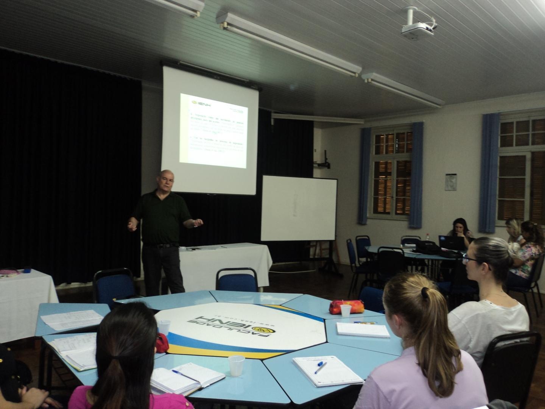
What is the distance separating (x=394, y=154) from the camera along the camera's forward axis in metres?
8.20

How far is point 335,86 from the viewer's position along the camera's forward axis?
20.8 feet

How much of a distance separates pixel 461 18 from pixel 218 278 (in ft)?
11.3

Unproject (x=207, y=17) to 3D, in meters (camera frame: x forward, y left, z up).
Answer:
(4.06, 0.67, 1.92)

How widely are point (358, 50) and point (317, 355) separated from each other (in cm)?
398

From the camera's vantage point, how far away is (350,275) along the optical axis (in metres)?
7.59

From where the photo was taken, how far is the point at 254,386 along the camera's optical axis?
155cm

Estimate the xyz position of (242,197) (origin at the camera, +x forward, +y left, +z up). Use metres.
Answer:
(7.69, 0.58, 0.13)

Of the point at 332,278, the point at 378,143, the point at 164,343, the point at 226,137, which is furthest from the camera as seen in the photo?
the point at 378,143

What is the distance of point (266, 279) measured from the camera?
5902 millimetres

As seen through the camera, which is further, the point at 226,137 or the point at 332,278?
the point at 332,278

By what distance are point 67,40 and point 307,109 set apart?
14.8ft

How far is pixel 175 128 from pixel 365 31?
2.63 m

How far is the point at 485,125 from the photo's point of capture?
22.3 feet

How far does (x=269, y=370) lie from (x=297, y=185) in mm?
5829

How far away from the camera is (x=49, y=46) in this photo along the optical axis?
16.0 ft

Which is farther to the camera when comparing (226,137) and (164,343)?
(226,137)

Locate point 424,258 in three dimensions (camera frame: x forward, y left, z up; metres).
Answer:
(4.84, -1.87, -0.66)

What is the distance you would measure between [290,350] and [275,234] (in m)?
5.19

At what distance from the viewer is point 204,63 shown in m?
5.47

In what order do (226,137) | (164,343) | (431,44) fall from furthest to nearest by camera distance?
(226,137)
(431,44)
(164,343)

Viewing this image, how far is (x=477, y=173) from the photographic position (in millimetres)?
7016
